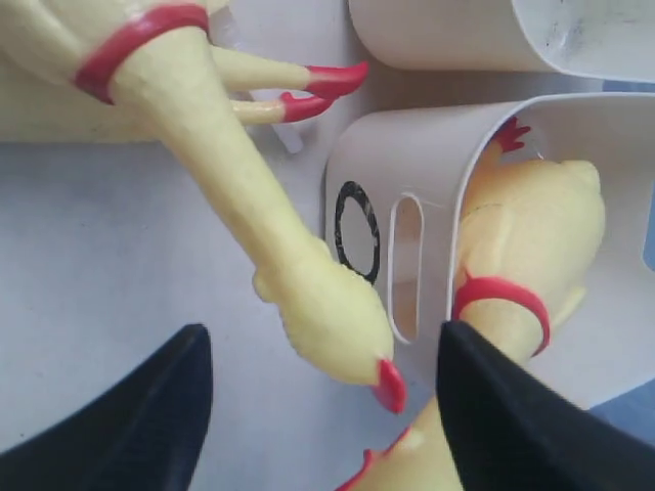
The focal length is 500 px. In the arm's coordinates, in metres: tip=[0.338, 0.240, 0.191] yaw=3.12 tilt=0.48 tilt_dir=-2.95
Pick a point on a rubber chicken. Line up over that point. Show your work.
Rubber chicken: at (139, 55)
Spot straight below the gripper: (159, 196)
Error right in the image ≈ -0.026 m
Error up in the image ≈ 0.070 m
Image right, in the arm's axes = (cos(yaw), sin(yaw)) = (cos(3.12), sin(3.12)) = (-1.000, 0.022)
Image up, in the arm's axes = (-sin(yaw), cos(yaw)) = (-0.022, -1.000)
Move = error right * image right + error up * image up = -0.026 * (-1.000, 0.022) + 0.070 * (-0.022, -1.000) = (0.024, -0.071) m
New position = tip + move = (0.338, 0.240) + (0.024, -0.071) = (0.362, 0.169) m
Length of the move = sqrt(0.024^2 + (-0.071)^2) = 0.075 m
Lined up already (within 0.02 m)? 0.075 >= 0.02, so no
